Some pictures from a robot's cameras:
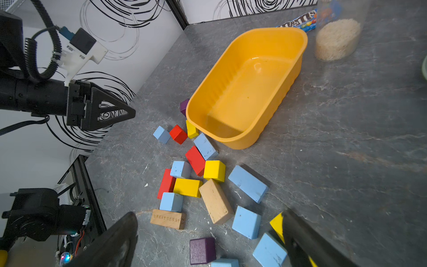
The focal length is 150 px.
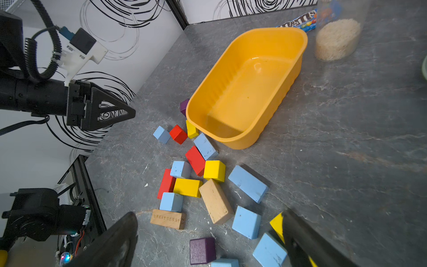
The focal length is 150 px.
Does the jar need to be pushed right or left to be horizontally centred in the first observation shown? Left
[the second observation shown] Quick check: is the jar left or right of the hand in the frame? Right
